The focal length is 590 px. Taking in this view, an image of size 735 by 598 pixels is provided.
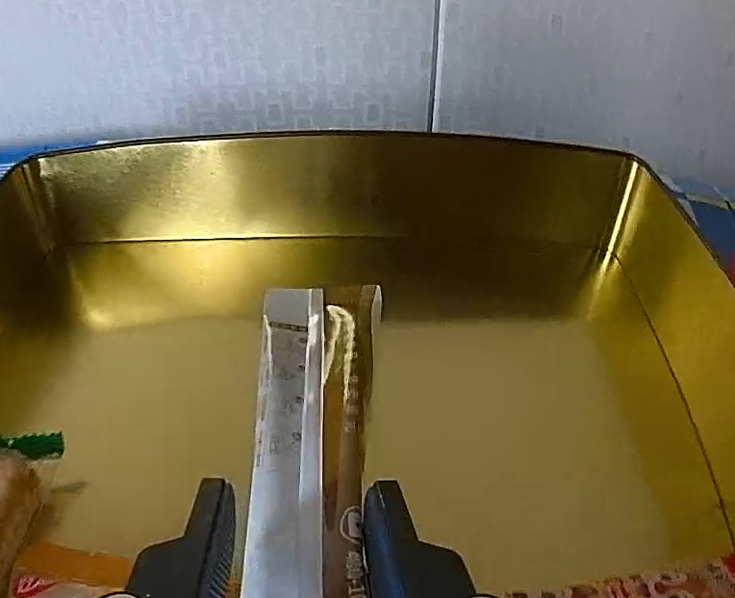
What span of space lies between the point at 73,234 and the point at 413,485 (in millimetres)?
193

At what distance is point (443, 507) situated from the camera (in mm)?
168

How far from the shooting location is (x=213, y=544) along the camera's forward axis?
0.091 metres

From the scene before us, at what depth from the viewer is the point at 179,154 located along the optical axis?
0.235 metres

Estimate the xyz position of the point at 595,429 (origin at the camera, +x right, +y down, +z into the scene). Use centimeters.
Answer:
(8.1, 4.4, 19.1)

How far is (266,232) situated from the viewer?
263mm

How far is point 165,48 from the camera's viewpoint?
1.095 ft

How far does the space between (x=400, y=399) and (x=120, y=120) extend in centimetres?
29.0

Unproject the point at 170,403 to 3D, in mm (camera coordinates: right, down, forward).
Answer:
(-67, 36, 193)

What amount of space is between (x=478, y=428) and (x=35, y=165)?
21.1 centimetres

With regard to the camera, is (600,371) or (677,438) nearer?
(677,438)

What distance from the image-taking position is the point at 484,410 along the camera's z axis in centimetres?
19.7

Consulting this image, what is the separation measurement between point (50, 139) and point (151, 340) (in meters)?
0.252

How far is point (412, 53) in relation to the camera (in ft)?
1.110

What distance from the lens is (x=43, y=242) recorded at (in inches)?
9.71

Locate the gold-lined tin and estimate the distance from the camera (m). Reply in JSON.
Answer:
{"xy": [664, 265], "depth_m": 0.219}

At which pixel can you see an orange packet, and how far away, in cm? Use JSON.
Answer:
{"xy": [65, 591], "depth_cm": 12.1}

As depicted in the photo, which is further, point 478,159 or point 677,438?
point 478,159

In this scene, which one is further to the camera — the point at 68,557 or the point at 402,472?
the point at 402,472
